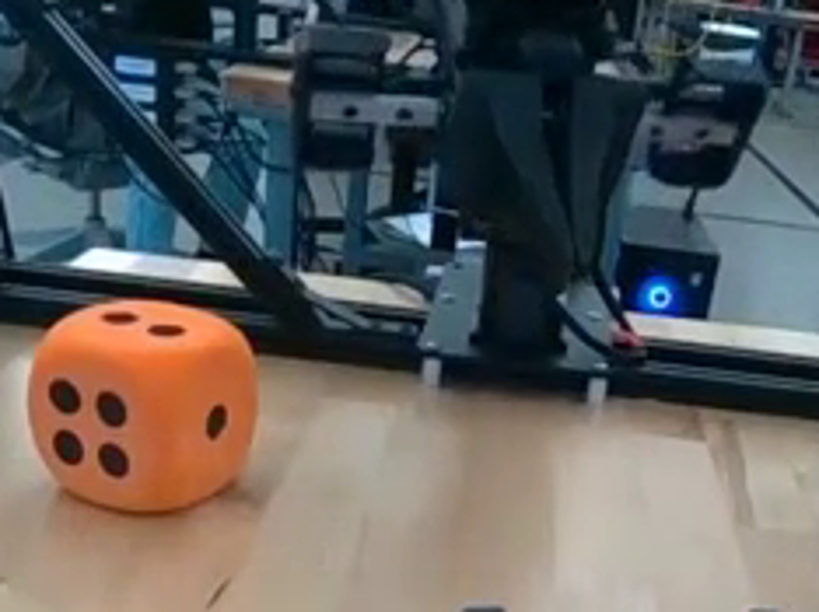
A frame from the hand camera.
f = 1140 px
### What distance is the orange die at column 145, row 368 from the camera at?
0.500m

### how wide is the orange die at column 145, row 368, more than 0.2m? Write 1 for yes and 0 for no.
0

